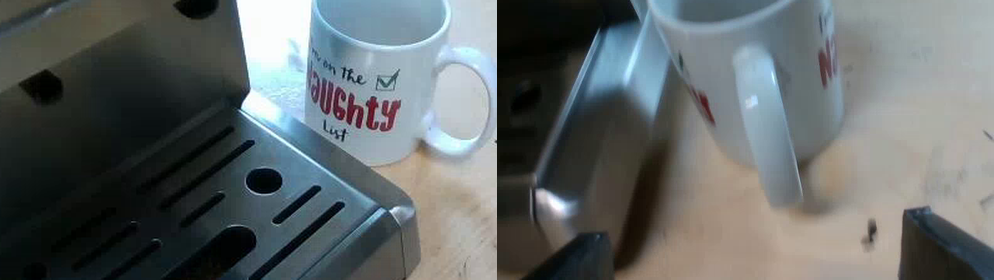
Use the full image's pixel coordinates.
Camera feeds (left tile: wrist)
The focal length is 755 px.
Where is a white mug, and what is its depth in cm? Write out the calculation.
Pixel: (377, 64)
Endpoints: (305, 65), (495, 65)
Size in the image = 495 - 305 = 190 px
Physical size ≈ 11.0 cm
Depth = focal length * physical size / size in the image = 755 * 11.0 / 190 = 43.7 cm
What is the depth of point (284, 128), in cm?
41.3
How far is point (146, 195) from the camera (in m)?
0.369
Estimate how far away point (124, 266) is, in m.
0.341
